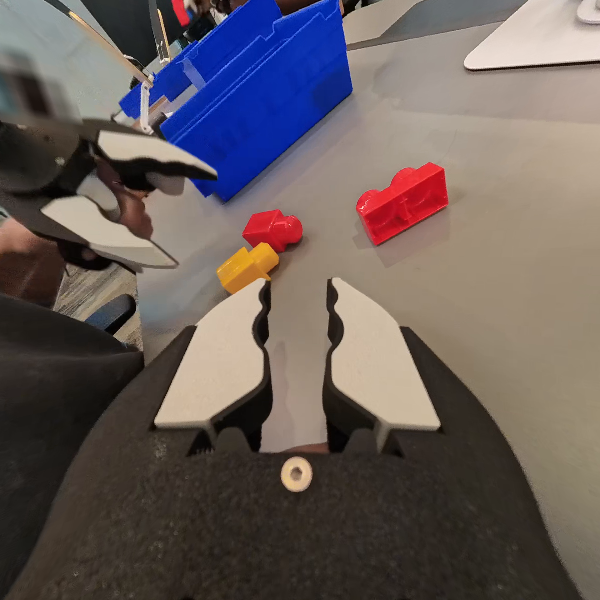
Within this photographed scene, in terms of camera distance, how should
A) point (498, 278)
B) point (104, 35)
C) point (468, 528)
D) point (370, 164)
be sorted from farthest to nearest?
point (104, 35) > point (370, 164) > point (498, 278) > point (468, 528)

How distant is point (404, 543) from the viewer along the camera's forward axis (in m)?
0.041

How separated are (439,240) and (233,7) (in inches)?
49.97

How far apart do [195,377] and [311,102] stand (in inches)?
17.10

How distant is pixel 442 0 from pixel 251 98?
14.91 inches

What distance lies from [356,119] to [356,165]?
0.108 m

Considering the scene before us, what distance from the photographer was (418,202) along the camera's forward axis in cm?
19.6

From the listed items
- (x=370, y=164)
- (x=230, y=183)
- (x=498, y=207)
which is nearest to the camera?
(x=498, y=207)

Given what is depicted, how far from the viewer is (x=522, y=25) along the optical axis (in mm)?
269

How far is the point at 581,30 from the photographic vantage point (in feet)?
0.739

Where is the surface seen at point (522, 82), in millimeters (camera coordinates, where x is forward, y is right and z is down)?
(232, 204, -200)

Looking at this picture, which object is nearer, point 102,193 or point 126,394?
point 126,394

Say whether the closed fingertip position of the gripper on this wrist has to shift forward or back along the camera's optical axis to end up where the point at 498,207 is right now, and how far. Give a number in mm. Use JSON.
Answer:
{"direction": "forward", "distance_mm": 36}

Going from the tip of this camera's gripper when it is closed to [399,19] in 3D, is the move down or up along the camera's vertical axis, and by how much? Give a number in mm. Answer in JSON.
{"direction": "up", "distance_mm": 502}

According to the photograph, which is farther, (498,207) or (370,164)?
(370,164)

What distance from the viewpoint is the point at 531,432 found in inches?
4.55

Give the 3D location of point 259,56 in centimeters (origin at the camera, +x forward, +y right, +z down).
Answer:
(46.4, -7.4, -44.9)

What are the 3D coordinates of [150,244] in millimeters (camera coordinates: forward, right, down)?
(184, -110, -41)

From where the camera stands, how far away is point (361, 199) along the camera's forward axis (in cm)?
21.3

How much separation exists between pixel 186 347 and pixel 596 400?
17.3 centimetres

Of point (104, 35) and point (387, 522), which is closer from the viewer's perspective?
point (387, 522)

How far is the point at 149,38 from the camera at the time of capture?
8.740 feet

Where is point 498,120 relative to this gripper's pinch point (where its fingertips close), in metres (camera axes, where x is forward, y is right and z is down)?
(0.079, 0.176, -0.149)

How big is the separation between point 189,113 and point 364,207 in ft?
1.502

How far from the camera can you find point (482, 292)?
156mm

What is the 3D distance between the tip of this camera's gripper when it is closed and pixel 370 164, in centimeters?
20.8

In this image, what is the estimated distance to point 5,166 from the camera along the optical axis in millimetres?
177
